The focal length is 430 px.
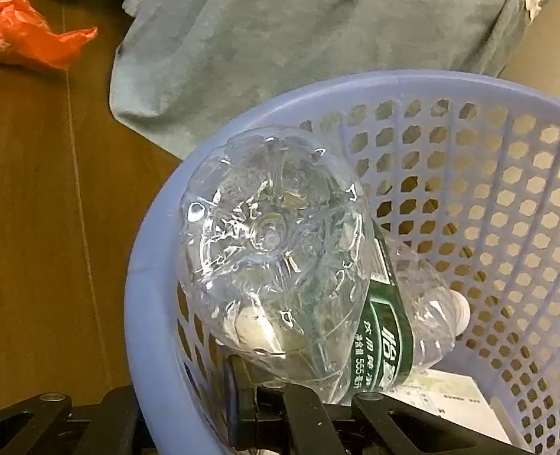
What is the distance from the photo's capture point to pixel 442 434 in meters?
0.071

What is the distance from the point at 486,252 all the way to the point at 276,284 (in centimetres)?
13.7

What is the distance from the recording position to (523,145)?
0.173m

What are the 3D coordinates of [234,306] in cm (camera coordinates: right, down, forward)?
(-1.2, 2.2, 11.9)

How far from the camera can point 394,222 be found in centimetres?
20.8

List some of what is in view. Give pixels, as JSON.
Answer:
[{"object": "lilac mesh basket", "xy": [150, 324]}, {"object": "crushed clear bottle", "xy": [280, 259]}]

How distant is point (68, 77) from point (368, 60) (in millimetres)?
317

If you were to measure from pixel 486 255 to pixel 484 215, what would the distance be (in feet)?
0.090

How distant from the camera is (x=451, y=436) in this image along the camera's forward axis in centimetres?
6.9

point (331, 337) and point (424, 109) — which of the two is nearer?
point (331, 337)

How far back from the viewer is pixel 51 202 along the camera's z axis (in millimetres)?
299

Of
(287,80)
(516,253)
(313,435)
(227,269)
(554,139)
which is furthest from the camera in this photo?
(287,80)

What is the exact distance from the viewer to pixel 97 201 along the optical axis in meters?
0.334

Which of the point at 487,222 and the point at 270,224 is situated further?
the point at 487,222

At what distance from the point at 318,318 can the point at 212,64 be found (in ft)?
1.149

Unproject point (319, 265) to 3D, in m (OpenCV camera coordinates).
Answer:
(0.012, 0.011, 0.128)

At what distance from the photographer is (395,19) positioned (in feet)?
1.220

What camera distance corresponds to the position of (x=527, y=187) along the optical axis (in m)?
0.186
